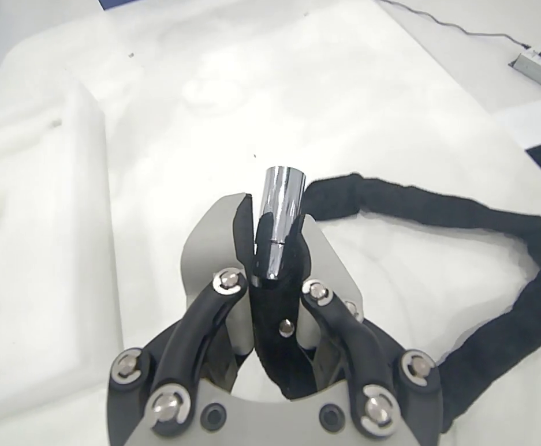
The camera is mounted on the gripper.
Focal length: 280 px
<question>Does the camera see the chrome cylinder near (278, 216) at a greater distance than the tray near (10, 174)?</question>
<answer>nope</answer>
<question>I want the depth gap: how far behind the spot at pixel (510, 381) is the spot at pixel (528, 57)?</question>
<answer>Approximately 36 inches.</answer>
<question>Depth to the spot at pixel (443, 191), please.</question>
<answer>Its depth is about 9 inches.</answer>
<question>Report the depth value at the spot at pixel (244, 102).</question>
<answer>It's roughly 12 inches from the lens.</answer>
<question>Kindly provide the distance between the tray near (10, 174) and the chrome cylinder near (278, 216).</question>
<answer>That's roughly 11 inches.</answer>
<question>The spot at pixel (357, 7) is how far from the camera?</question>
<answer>15 inches from the camera.</answer>
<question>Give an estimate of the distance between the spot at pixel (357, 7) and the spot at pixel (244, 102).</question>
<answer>Approximately 10 inches.</answer>
